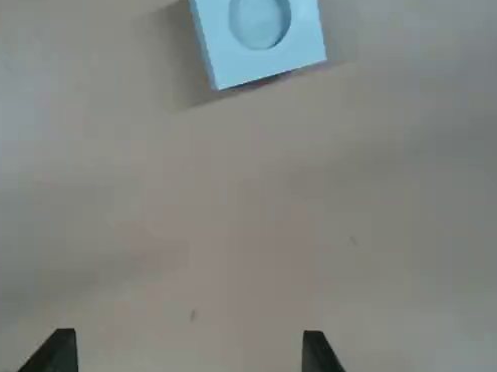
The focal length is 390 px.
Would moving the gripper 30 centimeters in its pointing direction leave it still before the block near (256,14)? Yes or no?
No.
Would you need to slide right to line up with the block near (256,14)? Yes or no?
Yes.
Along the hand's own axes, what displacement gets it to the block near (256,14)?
Right by 4.0 centimeters / up by 18.5 centimeters / forward by 17.7 centimeters.
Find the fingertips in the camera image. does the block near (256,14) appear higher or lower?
Higher.
